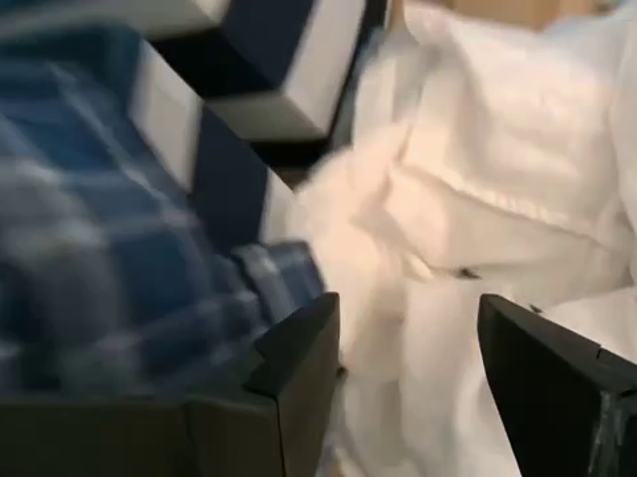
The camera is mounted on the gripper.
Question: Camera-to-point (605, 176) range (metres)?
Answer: About 0.222 m.

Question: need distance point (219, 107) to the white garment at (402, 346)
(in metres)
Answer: About 0.184 m.

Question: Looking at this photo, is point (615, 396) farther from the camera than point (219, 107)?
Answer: No.

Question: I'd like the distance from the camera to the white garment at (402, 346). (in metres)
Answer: About 0.259 m.

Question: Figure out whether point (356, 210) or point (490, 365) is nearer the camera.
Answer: Point (490, 365).

